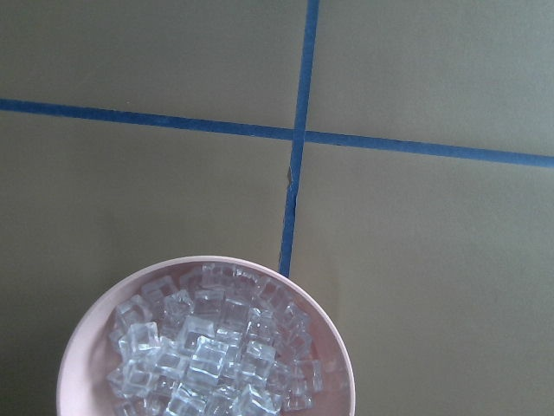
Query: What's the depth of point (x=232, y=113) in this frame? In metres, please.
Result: That's 0.357 metres.
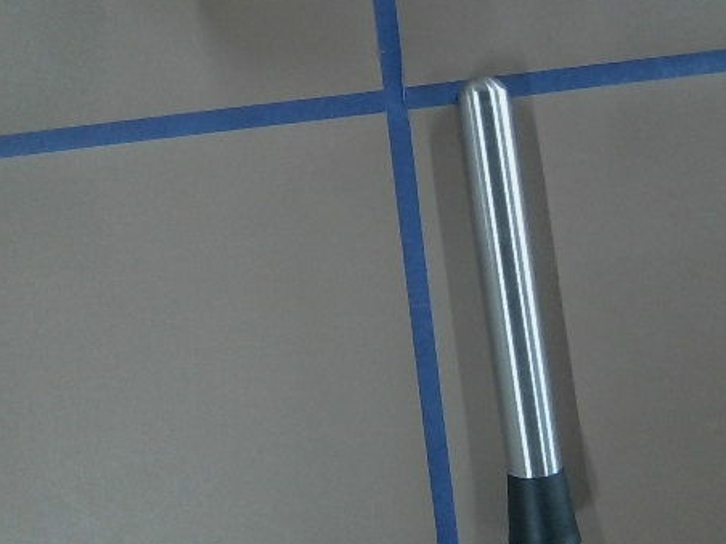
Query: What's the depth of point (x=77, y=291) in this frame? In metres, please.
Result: That's 0.350 metres.
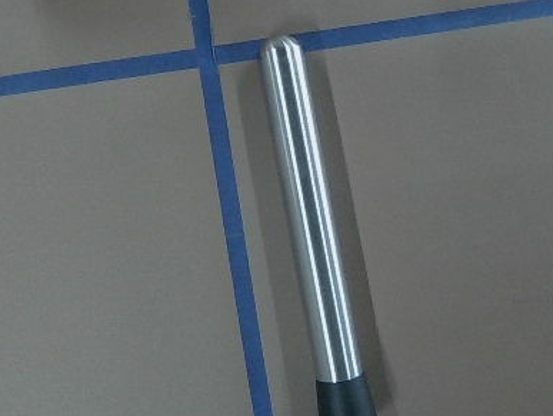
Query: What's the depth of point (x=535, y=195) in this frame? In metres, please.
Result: That's 0.355 metres.
